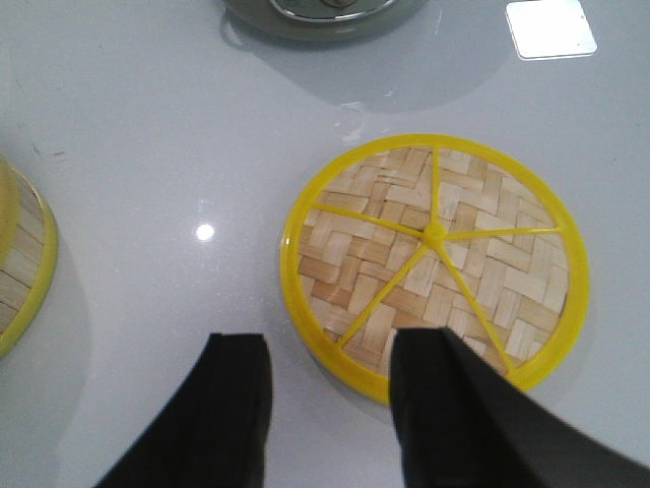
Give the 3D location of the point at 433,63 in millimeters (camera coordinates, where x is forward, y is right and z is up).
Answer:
(482, 107, 162)

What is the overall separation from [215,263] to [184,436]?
0.323 m

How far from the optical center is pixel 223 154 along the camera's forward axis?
1.459 ft

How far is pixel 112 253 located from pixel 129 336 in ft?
0.238

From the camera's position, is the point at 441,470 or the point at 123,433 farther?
the point at 123,433

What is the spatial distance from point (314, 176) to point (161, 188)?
0.131 metres

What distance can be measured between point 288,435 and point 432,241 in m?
0.162

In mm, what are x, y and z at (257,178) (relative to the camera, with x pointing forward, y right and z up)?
(430, -55, 46)

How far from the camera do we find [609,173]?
41.4cm

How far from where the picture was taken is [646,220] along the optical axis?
1.289 feet

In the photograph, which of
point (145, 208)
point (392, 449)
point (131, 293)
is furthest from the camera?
point (145, 208)

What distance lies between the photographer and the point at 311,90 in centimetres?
47.4

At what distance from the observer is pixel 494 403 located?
0.079 m

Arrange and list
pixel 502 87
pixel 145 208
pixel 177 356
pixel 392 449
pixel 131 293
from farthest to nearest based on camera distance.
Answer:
pixel 502 87
pixel 145 208
pixel 131 293
pixel 177 356
pixel 392 449

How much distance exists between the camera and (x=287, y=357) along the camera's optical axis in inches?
14.04

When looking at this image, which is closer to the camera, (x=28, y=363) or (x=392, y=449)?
(x=392, y=449)

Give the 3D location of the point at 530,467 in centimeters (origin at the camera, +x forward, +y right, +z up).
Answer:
(6.4, 2.7, -3.0)

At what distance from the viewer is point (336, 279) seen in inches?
13.89

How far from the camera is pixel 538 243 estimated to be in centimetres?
35.8

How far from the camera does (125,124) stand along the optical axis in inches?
18.36

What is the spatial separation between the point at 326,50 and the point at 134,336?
320mm

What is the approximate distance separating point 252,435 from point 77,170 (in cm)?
42.7

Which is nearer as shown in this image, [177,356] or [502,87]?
[177,356]
